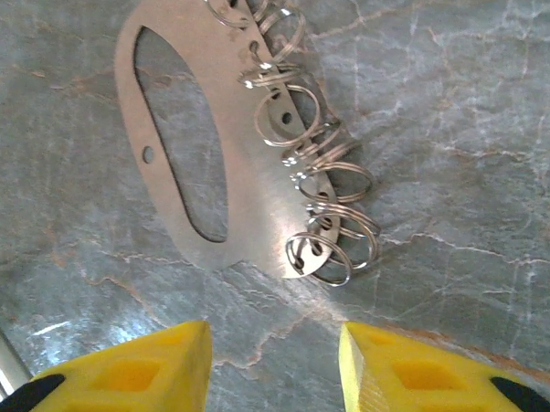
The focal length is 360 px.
Prompt: Is the camera closer to the table at (454, 98) than to pixel (73, 159)? Write 1 for yes and 0 for no.
Response: 1

Prompt: Is the camera closer to pixel (82, 161) than to pixel (2, 145)? Write 1 for yes and 0 for no.
Response: 1

Prompt: Is the camera closer to pixel (458, 301) than to pixel (53, 390)? Write 1 for yes and 0 for no.
Response: 0

Prompt: Depth to pixel (406, 192), please. Measure in mm.
Response: 106 mm

Prompt: In three-dimensional space, how far apart are the table at (454, 98) and pixel (73, 159), in mm?
Response: 187 mm

Prompt: Camera-to-pixel (433, 315) range, in mm?
Response: 104 mm

Prompt: How far apart, point to point, are pixel (458, 301) and pixel (2, 145), in mm?
Response: 280 mm

